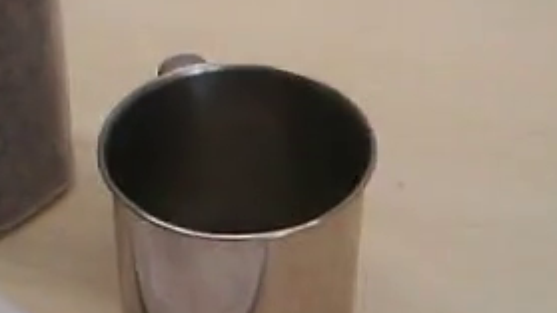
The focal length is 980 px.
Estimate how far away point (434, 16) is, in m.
0.510
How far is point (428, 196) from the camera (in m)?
0.391
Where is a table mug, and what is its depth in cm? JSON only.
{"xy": [238, 166], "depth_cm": 33.7}
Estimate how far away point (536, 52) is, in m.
0.479
